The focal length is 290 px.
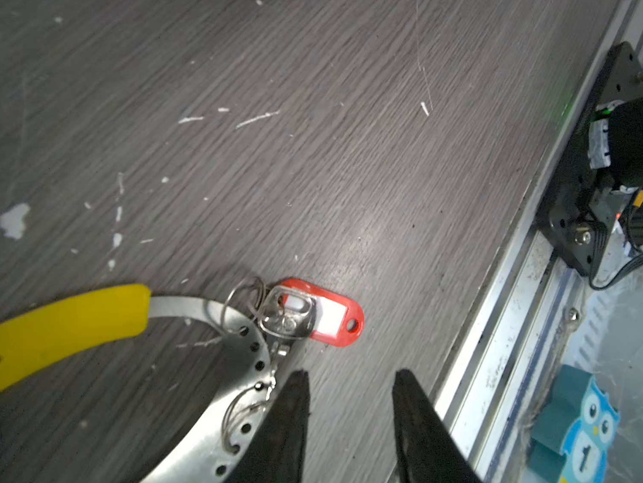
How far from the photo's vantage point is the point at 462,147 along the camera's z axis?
0.563 feet

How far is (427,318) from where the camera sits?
0.162m

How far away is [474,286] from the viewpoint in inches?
6.87

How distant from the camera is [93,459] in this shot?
0.115 meters

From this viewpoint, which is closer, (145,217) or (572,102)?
(145,217)

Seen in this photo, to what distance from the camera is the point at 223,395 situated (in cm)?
12.7

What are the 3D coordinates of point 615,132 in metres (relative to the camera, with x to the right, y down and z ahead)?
(0.220, -0.076, 0.189)

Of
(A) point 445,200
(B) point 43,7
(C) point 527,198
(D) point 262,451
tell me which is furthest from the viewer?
(C) point 527,198

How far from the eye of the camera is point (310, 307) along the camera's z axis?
137 millimetres

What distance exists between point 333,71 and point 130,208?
0.354 feet

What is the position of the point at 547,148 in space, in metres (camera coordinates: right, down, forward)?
(0.173, -0.066, 0.200)

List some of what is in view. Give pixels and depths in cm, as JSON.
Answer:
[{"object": "owl-shaped block", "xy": [582, 442], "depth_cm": 17.2}, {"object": "red key", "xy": [339, 317], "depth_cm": 14.1}, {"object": "curved yellow sleeve", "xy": [39, 335], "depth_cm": 10.2}]

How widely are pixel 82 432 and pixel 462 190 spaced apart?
203mm

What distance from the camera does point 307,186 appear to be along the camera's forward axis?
13.9cm

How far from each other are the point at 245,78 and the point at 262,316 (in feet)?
0.326

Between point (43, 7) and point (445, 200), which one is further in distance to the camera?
point (445, 200)

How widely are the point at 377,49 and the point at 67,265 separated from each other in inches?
6.49

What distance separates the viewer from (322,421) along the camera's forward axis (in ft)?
0.466
